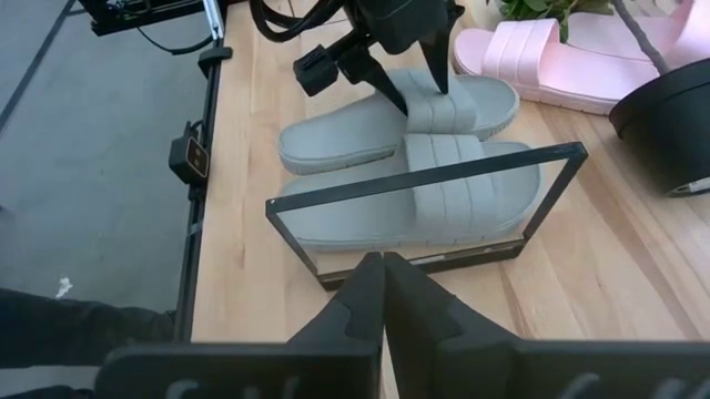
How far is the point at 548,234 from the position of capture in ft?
1.25

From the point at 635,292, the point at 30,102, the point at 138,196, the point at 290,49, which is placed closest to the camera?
the point at 635,292

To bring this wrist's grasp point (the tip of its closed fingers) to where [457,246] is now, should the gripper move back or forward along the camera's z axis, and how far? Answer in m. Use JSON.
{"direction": "forward", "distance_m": 0.231}

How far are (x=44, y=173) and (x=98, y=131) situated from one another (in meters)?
0.34

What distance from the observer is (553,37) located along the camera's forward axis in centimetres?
45.9

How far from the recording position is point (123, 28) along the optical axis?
76.2 cm

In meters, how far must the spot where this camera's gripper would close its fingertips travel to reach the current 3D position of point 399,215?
0.23

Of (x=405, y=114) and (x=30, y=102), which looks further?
(x=30, y=102)

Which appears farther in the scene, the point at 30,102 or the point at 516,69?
the point at 30,102

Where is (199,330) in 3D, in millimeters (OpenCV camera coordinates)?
(-164, 140, 389)

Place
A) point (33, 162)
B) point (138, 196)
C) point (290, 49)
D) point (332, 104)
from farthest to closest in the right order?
point (33, 162)
point (138, 196)
point (290, 49)
point (332, 104)

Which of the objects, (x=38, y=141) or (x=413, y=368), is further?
(x=38, y=141)

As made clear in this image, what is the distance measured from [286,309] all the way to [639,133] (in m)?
0.41

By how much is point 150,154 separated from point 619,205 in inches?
77.66

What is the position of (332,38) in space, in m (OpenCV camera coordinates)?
(-0.029, -0.251, 0.553)

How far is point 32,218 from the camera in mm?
1741

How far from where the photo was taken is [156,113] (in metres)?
2.00

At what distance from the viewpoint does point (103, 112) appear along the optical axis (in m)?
2.09

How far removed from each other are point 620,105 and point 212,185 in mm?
491

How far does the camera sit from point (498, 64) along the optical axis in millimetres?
462

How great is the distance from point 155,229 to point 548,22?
1.62 metres

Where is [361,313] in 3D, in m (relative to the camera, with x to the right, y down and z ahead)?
(0.002, 0.021, 0.068)

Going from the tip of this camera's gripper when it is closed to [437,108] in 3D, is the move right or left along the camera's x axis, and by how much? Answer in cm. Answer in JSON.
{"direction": "right", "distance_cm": 7.5}

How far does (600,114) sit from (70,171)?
2290 mm

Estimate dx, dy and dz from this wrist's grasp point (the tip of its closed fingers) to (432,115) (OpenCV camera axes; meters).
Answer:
(0.069, -0.103, 0.244)

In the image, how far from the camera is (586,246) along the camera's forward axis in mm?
368

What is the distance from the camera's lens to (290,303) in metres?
0.39
